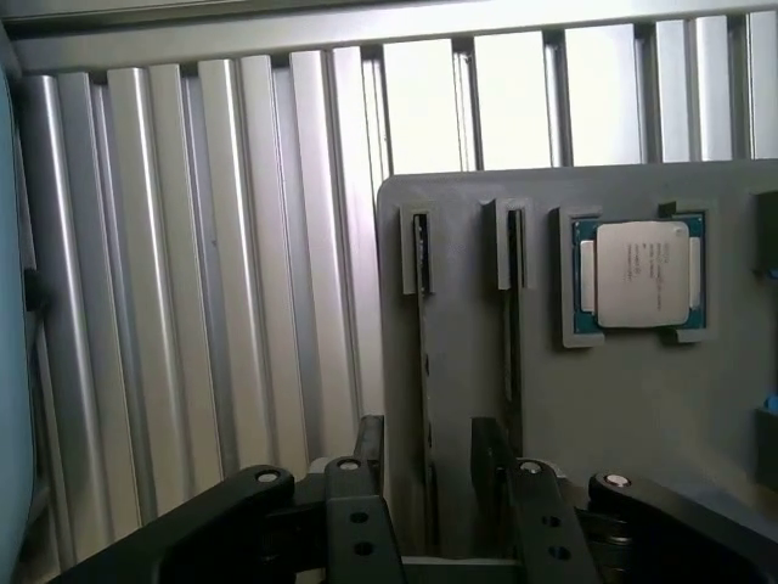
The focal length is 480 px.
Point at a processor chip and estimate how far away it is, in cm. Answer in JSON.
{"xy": [644, 292], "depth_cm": 19.1}
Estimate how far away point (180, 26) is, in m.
0.21
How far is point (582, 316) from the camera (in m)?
0.20
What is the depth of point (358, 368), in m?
0.22
